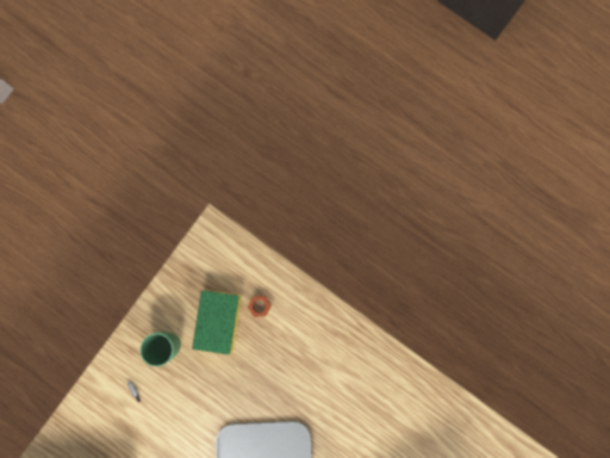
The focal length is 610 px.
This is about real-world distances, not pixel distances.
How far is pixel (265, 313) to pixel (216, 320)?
approx. 76mm

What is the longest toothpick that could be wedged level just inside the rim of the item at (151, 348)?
approx. 46mm

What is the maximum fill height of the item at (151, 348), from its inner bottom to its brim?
approx. 69mm

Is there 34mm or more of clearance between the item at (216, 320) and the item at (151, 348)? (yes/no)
no

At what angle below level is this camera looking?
approx. 85 degrees

